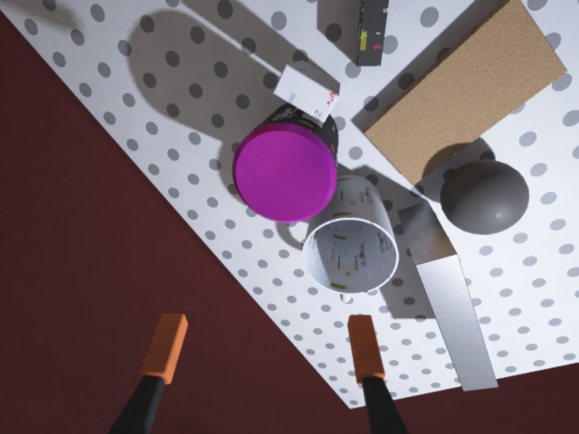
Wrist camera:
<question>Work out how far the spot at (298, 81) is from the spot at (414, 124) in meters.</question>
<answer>0.124</answer>
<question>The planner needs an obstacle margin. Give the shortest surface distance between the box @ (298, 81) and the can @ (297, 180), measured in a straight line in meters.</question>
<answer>0.005</answer>
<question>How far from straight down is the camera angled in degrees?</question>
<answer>30</answer>
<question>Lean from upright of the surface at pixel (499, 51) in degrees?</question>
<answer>90</answer>
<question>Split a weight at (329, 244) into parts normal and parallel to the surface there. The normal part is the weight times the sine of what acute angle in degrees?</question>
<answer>2</answer>
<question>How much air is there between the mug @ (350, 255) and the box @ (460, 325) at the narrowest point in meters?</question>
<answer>0.014</answer>
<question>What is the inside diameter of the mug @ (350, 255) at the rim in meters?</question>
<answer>0.073</answer>
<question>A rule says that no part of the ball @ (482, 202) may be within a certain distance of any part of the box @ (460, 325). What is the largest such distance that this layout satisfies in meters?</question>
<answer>0.006</answer>
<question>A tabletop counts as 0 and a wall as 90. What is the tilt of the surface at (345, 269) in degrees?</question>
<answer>89</answer>
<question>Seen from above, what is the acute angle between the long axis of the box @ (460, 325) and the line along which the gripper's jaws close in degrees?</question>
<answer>63</answer>
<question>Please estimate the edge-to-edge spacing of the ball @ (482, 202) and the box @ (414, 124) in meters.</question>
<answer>0.011</answer>
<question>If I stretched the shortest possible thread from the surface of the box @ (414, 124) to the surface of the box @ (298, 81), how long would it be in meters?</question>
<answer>0.040</answer>
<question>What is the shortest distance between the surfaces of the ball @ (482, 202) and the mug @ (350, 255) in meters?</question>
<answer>0.049</answer>
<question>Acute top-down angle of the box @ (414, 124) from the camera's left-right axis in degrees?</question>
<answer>47</answer>
